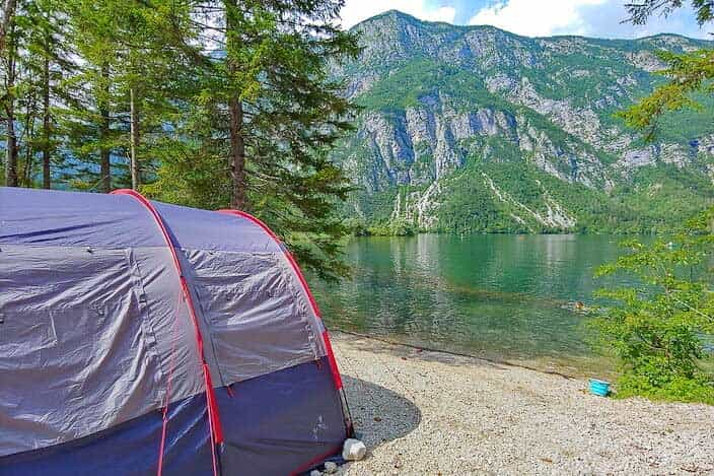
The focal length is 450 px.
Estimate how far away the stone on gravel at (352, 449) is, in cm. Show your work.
Opposite edges: (342, 449), (367, 449)
True size: about 28.5 cm
Size in pixels = 367 - 342 = 25 px
Distance = focal length * true size / size in pixels = 450 * 28.5 / 25 = 513.0 cm
